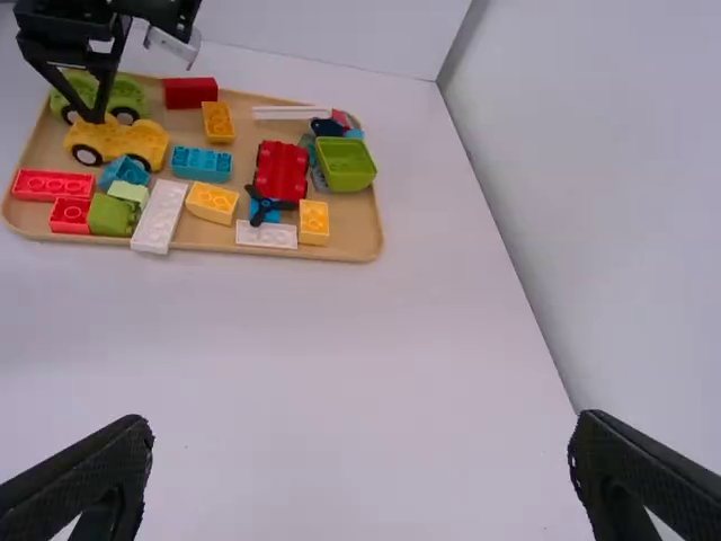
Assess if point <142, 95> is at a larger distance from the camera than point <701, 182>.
yes
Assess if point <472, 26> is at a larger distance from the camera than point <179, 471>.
yes
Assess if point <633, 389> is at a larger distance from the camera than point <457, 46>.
no
